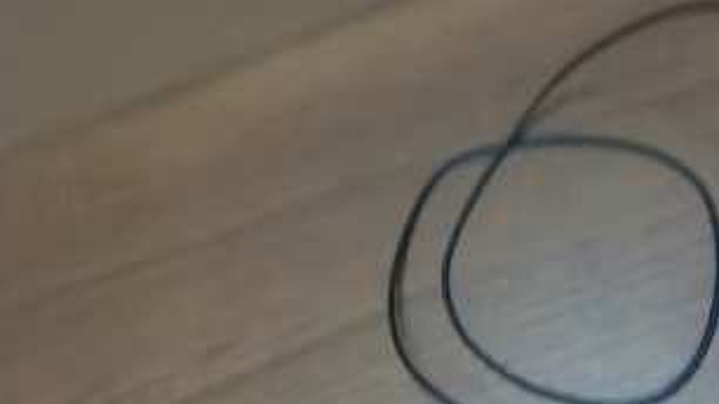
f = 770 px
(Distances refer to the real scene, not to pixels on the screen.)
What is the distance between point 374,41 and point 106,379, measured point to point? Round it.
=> ~34 cm
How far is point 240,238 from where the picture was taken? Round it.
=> ~59 cm
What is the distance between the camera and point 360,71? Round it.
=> ~62 cm
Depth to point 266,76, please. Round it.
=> ~66 cm
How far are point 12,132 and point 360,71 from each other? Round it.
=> ~34 cm
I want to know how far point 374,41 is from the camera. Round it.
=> ~63 cm
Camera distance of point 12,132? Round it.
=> ~71 cm
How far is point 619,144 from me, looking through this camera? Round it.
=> ~51 cm
